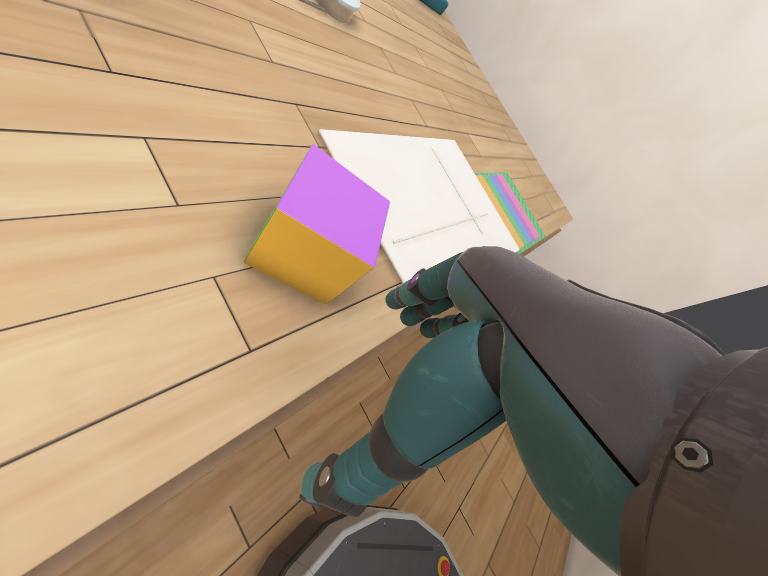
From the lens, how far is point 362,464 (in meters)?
0.10

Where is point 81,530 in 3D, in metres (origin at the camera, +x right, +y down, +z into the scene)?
(-0.183, 0.147, 0.182)

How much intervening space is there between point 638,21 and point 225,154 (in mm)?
1846

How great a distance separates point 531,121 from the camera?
5.328 ft

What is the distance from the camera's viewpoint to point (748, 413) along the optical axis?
37mm

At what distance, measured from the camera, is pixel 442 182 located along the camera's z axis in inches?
24.69

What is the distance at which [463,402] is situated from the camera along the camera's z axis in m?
0.08

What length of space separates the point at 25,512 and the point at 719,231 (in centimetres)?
203.8

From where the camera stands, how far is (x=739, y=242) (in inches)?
50.05

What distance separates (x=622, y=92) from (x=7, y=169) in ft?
6.41

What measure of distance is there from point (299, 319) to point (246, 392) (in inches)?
3.47

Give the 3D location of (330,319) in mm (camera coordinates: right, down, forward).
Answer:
(-62, 36, 348)

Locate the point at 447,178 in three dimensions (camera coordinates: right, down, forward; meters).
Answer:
(0.137, -0.236, 0.647)

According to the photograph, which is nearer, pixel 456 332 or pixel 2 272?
pixel 456 332

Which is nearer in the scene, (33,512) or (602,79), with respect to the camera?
(33,512)

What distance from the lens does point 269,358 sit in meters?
0.29

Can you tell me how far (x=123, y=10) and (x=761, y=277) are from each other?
2.11m

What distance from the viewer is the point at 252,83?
1.393 feet

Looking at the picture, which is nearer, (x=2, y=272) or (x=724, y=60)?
(x=2, y=272)

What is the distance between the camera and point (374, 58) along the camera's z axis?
0.70 m

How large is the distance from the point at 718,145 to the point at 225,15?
1.80 metres

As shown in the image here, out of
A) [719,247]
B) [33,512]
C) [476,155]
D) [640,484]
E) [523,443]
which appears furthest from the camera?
[719,247]

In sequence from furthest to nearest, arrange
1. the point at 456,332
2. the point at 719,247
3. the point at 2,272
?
1. the point at 719,247
2. the point at 2,272
3. the point at 456,332
